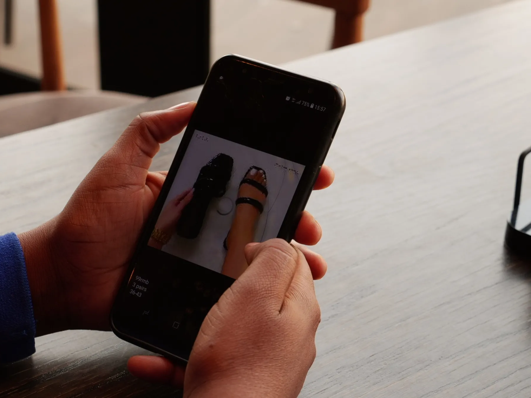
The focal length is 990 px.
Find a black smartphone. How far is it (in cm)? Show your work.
Position in the image: (224, 197)
Edge pixels: (137, 344), (298, 74)
Size in pixels = √((298 - 137)² + (344 - 74)²) = 314 px
Physical size ≈ 14.3 cm
Depth = focal length × physical size / size in pixels = 990 × 14.3 / 314 = 45.1 cm
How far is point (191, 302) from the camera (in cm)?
43.2
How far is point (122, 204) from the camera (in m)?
0.458
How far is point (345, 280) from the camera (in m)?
0.454
